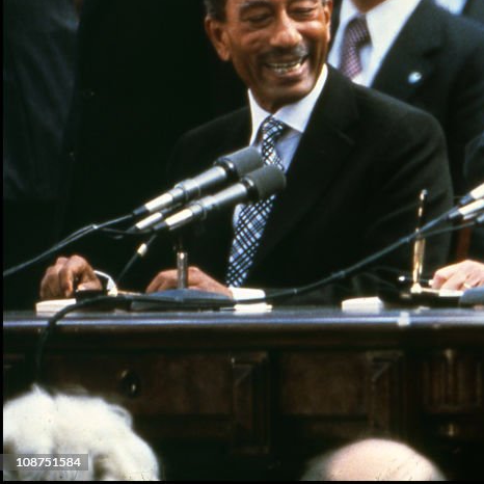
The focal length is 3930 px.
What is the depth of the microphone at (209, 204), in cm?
807.8
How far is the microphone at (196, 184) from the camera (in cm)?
808.6
